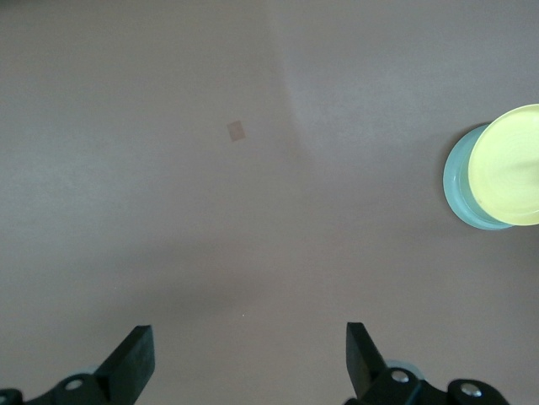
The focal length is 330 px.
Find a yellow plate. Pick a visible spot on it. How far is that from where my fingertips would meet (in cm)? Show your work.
Where the fingertips would meet: pixel (251, 329), depth ≈ 16.4 cm
Yellow plate: pixel (511, 164), depth ≈ 47.3 cm
Forward = object depth − fingertip depth = 47.3 − 16.4 = 30.9 cm
Right of the fingertips ≈ 36.0 cm
Down from the fingertips ≈ -12.2 cm
Total distance = √(forward² + right² + down²) = √(30.9² + 36.0² + (-12.2)²) = 49.0 cm
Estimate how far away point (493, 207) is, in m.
0.479
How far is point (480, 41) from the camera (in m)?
0.530
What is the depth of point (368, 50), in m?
0.531
